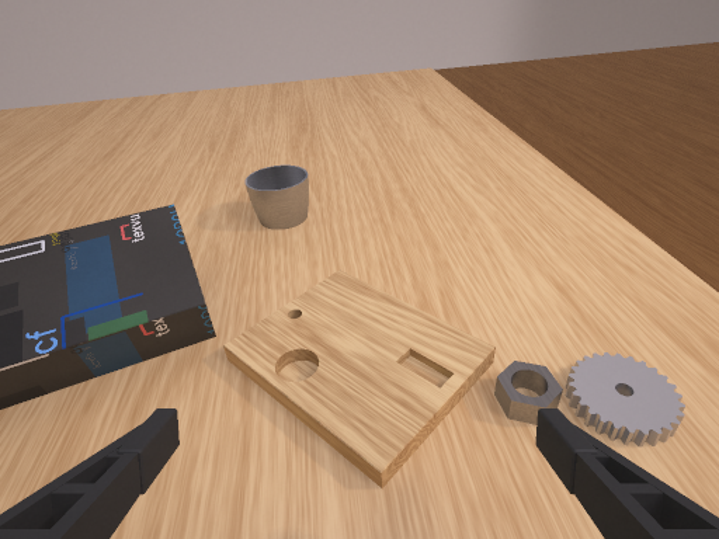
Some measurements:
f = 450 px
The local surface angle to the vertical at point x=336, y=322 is 90°.
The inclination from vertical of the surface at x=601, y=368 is 90°.
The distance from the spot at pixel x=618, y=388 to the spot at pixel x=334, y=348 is 0.141 meters.
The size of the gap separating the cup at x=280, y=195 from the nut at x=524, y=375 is 0.214 meters.
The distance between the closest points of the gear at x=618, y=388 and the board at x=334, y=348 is 0.036 meters.
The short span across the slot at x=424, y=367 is 0.012 meters.
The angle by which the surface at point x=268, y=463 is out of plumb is 90°.
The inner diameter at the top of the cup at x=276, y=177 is 0.049 meters.
